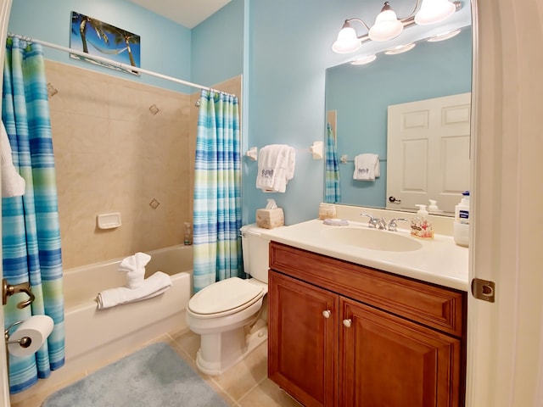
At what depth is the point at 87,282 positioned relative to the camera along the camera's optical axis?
2.00 m

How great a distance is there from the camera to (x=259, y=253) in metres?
1.82

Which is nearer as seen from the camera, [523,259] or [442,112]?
[523,259]

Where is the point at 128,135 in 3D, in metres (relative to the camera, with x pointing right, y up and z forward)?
(-1.28, 0.61, 2.25)

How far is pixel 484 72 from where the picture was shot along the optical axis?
50 cm

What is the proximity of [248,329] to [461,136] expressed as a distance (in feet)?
5.67

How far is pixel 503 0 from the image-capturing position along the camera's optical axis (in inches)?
18.0

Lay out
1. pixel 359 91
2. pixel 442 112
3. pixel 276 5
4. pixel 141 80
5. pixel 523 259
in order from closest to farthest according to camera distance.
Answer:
pixel 523 259 → pixel 442 112 → pixel 359 91 → pixel 276 5 → pixel 141 80

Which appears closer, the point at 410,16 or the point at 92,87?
the point at 410,16

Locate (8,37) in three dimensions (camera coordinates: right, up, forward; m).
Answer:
(-1.28, 0.81, 1.23)

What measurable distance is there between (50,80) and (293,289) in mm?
2264

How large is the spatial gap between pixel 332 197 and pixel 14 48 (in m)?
1.86

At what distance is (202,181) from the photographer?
1863mm

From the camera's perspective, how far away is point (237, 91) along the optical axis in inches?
84.3

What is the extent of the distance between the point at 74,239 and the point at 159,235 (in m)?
0.67

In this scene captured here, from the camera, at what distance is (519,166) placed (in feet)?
1.53

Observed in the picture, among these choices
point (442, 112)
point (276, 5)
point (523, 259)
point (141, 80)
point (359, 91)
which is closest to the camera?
point (523, 259)

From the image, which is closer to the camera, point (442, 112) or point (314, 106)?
point (442, 112)

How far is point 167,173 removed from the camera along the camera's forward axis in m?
2.51

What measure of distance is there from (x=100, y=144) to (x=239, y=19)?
1566mm

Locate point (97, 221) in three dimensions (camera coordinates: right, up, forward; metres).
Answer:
(-1.45, -0.15, 2.11)

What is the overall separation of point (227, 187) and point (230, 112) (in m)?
0.60

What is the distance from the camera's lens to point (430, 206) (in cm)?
128
